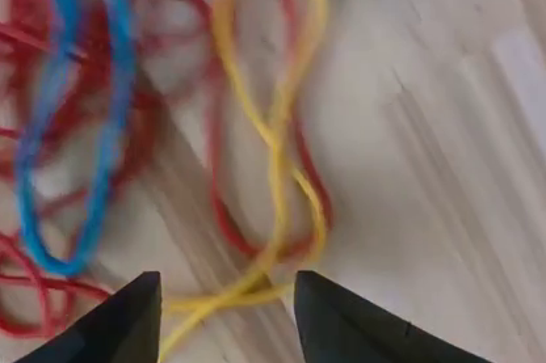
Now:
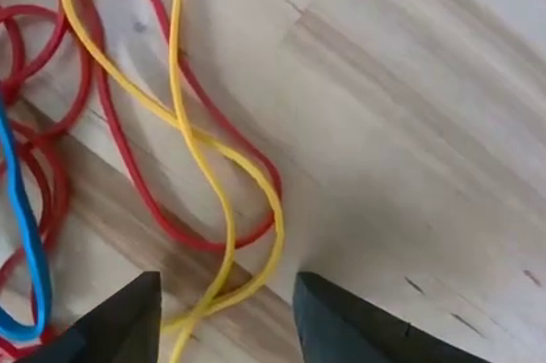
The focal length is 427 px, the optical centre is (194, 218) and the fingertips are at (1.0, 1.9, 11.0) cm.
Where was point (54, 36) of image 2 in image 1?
[195, 22]
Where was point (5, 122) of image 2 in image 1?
[126, 81]
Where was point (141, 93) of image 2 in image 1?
[248, 102]
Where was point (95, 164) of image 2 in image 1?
[179, 143]
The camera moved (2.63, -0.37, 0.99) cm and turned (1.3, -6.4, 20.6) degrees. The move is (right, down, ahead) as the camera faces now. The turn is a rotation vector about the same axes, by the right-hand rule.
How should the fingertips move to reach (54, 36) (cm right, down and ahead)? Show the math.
Match in image 1: (195, 22)
Lens distortion: small
With the camera's turn undone = (195, 22) rotated by (-1.3, 6.4, -20.6) degrees = (175, 37)
Disparity in x = 175 - 54 = 121 px
Pixels from centre = 175 - 194 = -19 px
Depth = (focal length * move right - pixels from centre * move ahead) / disparity = (427 * 2.63 - (-19) * 0.99) / 121 = (1123.01 - (-18.81)) / 121 = 1141.82 / 121 = 9.4 cm
Right of the camera = (x - centre x) * depth / focal length = (54 - 194) * 9.4 / 427 = -3.1 cm
Down from the camera = (y - centre y) * depth / focal length = (36 - 218) * 9.4 / 427 = -4.0 cm
From the fingertips = (right, down, depth) - fingertips = (-3.1, -4.0, 9.4) - (1.0, 1.9, 11.0) = (-4.1, -5.9, -1.6) cm
Would the fingertips close on that exact spot? no
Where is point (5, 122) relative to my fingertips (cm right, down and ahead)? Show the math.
Match in image 1: (126, 81)
Lens distortion: small
With the camera's turn undone = (126, 81) rotated by (-1.3, 6.4, -20.6) degrees = (133, 117)
Disparity in x = 133 - 5 = 128 px
Pixels from centre = 133 - 194 = -61 px
Depth = (focal length * move right - pixels from centre * move ahead) / disparity = (427 * 2.63 - (-61) * 0.99) / 128 = (1123.01 - (-60.39)) / 128 = 1183.4 / 128 = 9.2 cm
Right of the camera = (x - centre x) * depth / focal length = (5 - 194) * 9.2 / 427 = -4.1 cm
Down from the camera = (y - centre y) * depth / focal length = (122 - 218) * 9.2 / 427 = -2.1 cm
From the fingertips = (right, down, depth) - fingertips = (-4.1, -2.1, 9.2) - (1.0, 1.9, 11.0) = (-5.1, -4.0, -1.8) cm
Would the fingertips close on that exact spot? no
